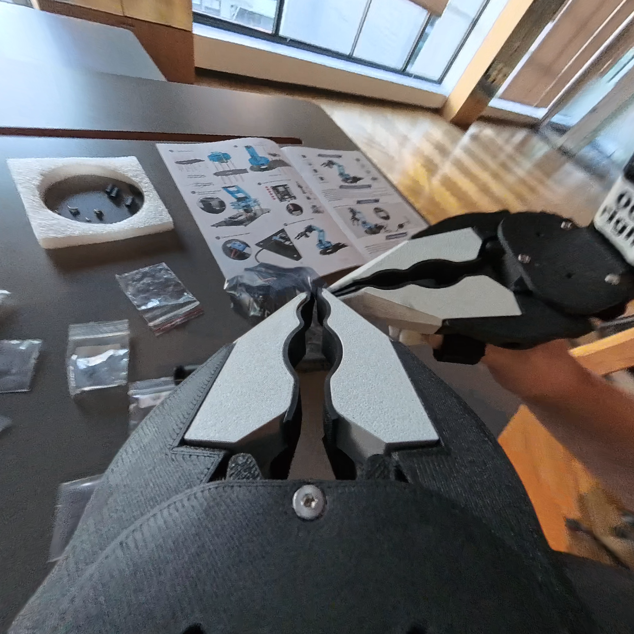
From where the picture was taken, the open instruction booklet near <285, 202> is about 40cm away.
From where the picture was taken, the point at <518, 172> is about 478cm away.
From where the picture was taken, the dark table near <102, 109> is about 38cm away.
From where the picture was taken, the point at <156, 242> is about 30cm away.
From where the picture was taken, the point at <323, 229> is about 39cm away.
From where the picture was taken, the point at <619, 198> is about 13cm away.
